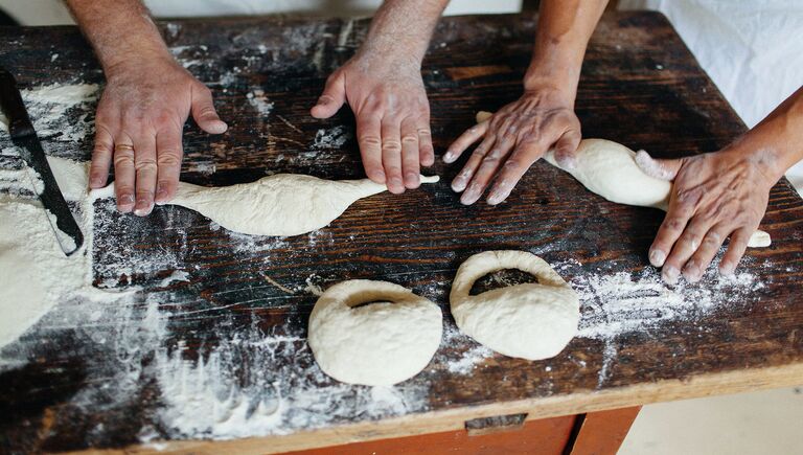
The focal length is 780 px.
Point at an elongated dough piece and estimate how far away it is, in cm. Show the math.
Pixel: (275, 202)
Opposite edges: (96, 196), (438, 177)
Size in pixels = sqrt((438 - 96)**2 + (196 - 177)**2) = 343 px
Real size ~ 40.1 cm
Depth = focal length * real size / size in pixels = 780 * 40.1 / 343 = 91.2 cm
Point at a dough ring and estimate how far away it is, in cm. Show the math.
Pixel: (373, 333)
Opposite edges: (310, 331), (440, 334)
Size in pixels = sqrt((440 - 310)**2 + (334 - 331)**2) = 130 px
Real size ~ 13.6 cm
Depth = focal length * real size / size in pixels = 780 * 13.6 / 130 = 81.6 cm
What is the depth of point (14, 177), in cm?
93.5
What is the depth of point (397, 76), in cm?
103.9
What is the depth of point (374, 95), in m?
1.021
